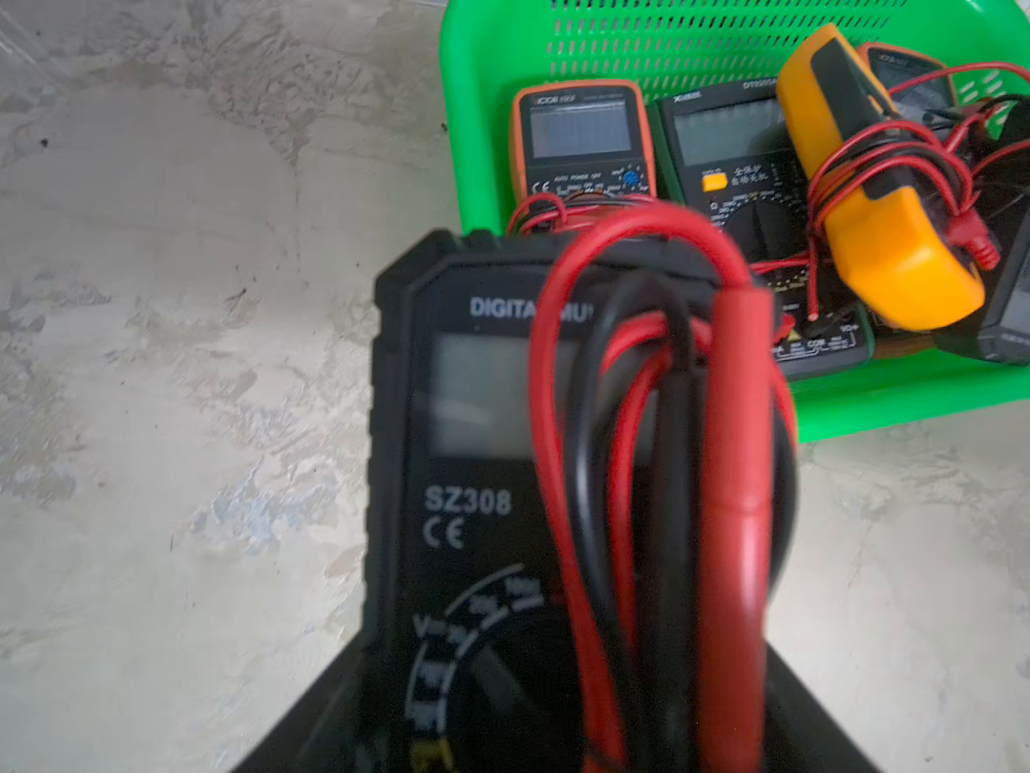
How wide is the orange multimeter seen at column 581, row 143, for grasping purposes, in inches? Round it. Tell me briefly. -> Probably around 3 inches.
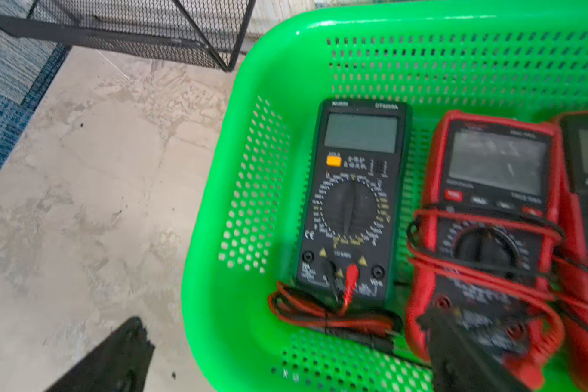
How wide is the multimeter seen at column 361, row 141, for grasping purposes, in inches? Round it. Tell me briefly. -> Probably around 3 inches.
